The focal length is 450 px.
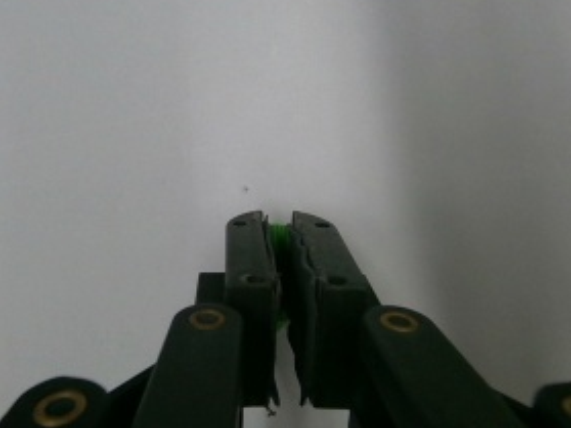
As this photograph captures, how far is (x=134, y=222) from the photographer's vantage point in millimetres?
114

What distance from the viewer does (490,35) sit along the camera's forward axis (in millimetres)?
127

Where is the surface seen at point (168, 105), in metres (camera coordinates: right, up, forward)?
(-0.032, 0.030, 0.120)

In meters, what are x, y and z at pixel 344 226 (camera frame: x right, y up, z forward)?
(0.015, -0.003, 0.116)

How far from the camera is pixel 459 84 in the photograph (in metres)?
0.12

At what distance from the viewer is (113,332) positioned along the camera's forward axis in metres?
0.11

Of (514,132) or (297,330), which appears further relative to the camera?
(514,132)

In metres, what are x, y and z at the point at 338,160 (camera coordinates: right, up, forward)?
(0.013, 0.014, 0.119)

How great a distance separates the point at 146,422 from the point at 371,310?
38 mm

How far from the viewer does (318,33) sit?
0.412ft

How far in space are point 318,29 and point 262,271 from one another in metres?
0.08

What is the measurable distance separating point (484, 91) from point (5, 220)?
0.13 metres

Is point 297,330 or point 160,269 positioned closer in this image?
point 297,330

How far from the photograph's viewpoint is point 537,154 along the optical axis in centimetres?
12.1

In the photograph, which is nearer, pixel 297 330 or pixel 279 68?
pixel 297 330

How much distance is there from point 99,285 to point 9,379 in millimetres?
33

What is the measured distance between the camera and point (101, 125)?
119mm

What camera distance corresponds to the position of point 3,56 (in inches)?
4.78

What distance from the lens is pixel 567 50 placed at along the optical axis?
126mm

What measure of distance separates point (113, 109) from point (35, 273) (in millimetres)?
49

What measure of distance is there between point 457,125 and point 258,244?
0.07 m
